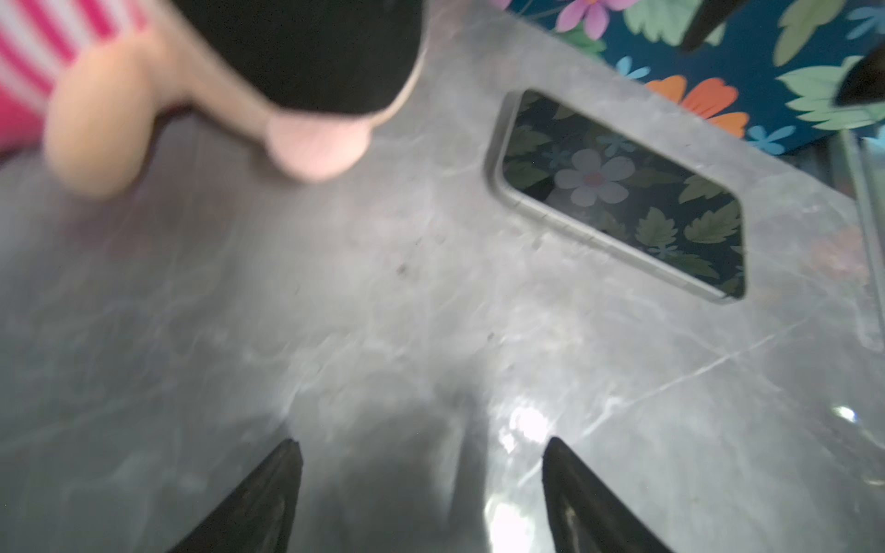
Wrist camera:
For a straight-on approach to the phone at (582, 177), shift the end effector 0.084 m right and 0.061 m up.
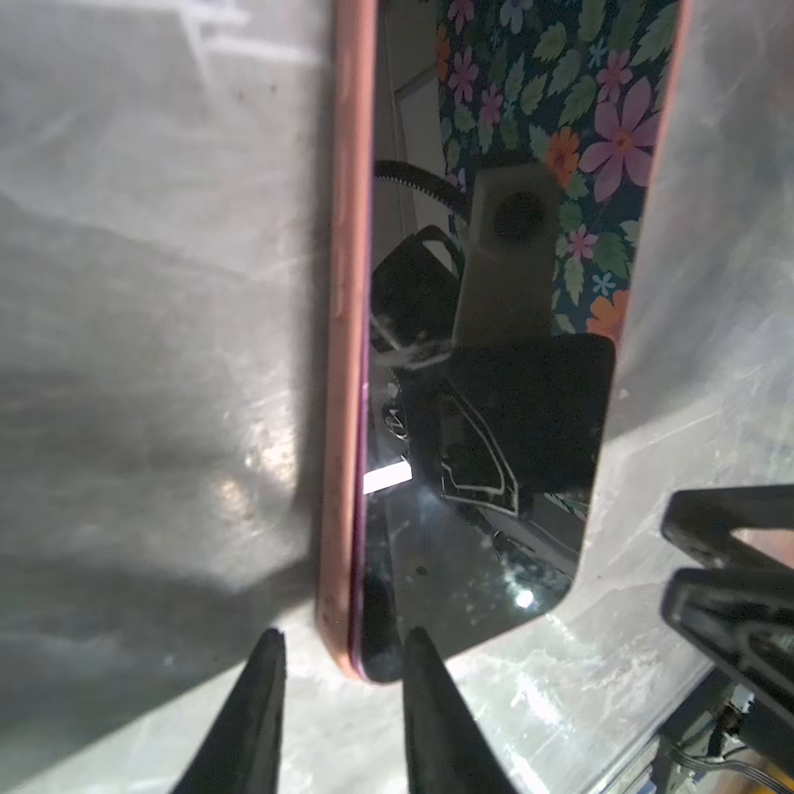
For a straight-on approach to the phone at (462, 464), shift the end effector 0.028 m right and 0.028 m up.
